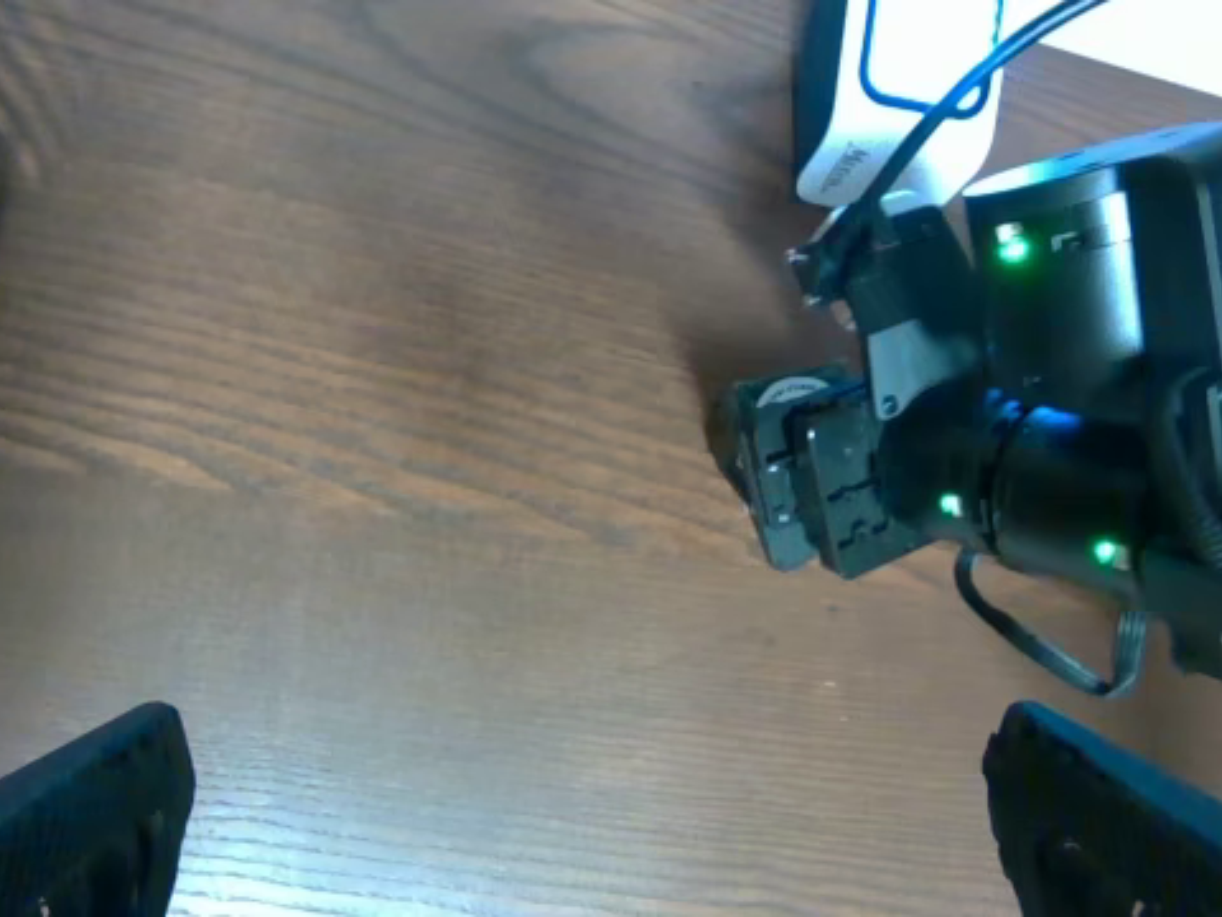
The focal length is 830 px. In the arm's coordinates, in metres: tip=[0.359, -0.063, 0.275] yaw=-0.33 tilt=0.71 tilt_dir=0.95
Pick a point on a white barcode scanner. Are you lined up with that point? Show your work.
White barcode scanner: at (889, 49)
Going straight down, the gripper lands at: (420, 671)
Error right in the image ≈ 0.201 m
Error up in the image ≈ 0.295 m
Image right, in the arm's axes = (cos(yaw), sin(yaw)) = (cos(-0.33), sin(-0.33)) = (0.946, -0.324)
Image up, in the arm's axes = (-sin(yaw), cos(yaw)) = (0.324, 0.946)
Move = error right · image right + error up · image up = 0.201 · (0.946, -0.324) + 0.295 · (0.324, 0.946) = (0.286, 0.214) m
New position = tip + move = (0.359, -0.063) + (0.286, 0.214) = (0.645, 0.151) m
Length of the move = √(0.286² + 0.214²) = 0.357 m
Lined up (within 0.02 m)? 0.357 ≥ 0.02, so no
